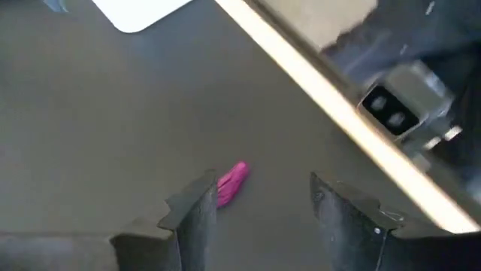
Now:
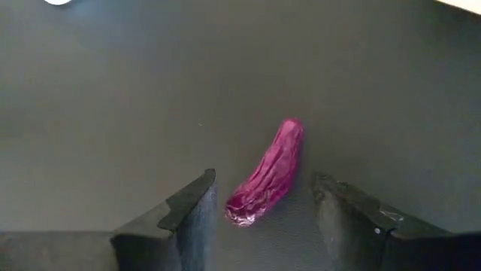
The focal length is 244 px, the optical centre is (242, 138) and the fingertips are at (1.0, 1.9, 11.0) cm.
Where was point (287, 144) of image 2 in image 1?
[233, 178]
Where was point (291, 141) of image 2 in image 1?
[237, 175]
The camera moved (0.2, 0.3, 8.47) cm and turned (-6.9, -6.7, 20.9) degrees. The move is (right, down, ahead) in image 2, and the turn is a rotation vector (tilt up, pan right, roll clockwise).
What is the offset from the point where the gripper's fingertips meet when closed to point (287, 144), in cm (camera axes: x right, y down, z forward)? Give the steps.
Same point in image 1: (233, 178)
Lens distortion: small
Corrected for the turn = (233, 178) rotated by (6.9, 6.7, -20.9) degrees = (270, 144)
Parallax in x = 270 - 287 = -17 px
Pixels from centre = 270 - 242 = 28 px
Depth = (focal length * move right - pixels from centre * move ahead) / parallax = (244 * 0.2 - 28 * 8.47) / (-17) = (48.8 - 237.16) / (-17) = -188.36 / (-17) = 11.1 cm
Right of the camera = (x - centre x) * depth / focal length = (287 - 242) * 11.1 / 244 = 2.0 cm
Down from the camera = (y - centre y) * depth / focal length = (144 - 138) * 11.1 / 244 = 0.3 cm
Offset = (right, down, depth) - fingertips = (2.0, 0.3, 11.1) - (1.0, 1.9, 11.0) = (1.0, -1.6, 0.1) cm
Between the fingers? maybe
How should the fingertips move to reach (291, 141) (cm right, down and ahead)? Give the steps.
Same point in image 1: (237, 175)
Lens distortion: small
Corrected for the turn = (237, 175) rotated by (6.9, 6.7, -20.9) degrees = (273, 140)
Parallax in x = 273 - 291 = -18 px
Pixels from centre = 273 - 242 = 31 px
Depth = (focal length * move right - pixels from centre * move ahead) / parallax = (244 * 0.2 - 31 * 8.47) / (-18) = (48.8 - 262.57) / (-18) = -213.77 / (-18) = 11.9 cm
Right of the camera = (x - centre x) * depth / focal length = (291 - 242) * 11.9 / 244 = 2.4 cm
Down from the camera = (y - centre y) * depth / focal length = (141 - 138) * 11.9 / 244 = 0.1 cm
Offset = (right, down, depth) - fingertips = (2.4, 0.1, 11.9) - (1.0, 1.9, 11.0) = (1.4, -1.8, 0.9) cm
Between the fingers? no
